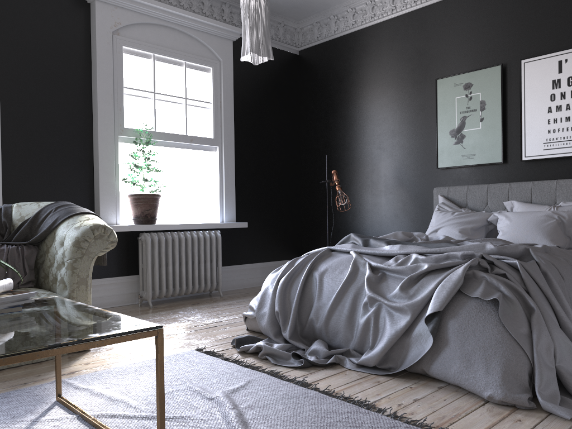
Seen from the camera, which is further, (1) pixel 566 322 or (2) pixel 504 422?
(1) pixel 566 322

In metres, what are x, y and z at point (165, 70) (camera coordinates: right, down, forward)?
(-1.44, -1.84, 5.91)

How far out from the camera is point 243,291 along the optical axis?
6.50m

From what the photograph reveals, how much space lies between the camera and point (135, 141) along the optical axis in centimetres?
539

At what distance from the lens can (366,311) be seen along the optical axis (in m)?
3.26

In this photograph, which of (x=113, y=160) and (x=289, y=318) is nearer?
(x=289, y=318)

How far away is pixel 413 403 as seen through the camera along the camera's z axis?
2.54 meters

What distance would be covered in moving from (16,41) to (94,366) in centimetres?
345

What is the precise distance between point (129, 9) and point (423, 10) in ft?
11.4

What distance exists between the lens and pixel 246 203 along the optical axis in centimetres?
689

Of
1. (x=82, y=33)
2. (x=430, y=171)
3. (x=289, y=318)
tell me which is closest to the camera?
(x=289, y=318)

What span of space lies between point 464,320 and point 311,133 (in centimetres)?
509

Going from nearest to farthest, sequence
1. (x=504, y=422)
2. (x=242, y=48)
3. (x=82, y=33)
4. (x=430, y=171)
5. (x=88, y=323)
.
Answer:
1. (x=88, y=323)
2. (x=504, y=422)
3. (x=242, y=48)
4. (x=82, y=33)
5. (x=430, y=171)

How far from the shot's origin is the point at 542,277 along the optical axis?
299 centimetres

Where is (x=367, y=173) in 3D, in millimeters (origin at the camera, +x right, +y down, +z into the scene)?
(1105, -693, 6734)

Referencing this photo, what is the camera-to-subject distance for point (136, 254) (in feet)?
18.8

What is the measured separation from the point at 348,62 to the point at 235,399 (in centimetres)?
548

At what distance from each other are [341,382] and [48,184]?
3.76 meters

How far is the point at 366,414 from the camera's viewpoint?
7.88 feet

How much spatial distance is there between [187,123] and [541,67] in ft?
13.1

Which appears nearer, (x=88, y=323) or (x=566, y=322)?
(x=88, y=323)

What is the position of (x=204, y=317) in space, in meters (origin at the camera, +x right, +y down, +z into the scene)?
(-0.80, 0.91, 4.85)

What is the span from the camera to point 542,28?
5.11m
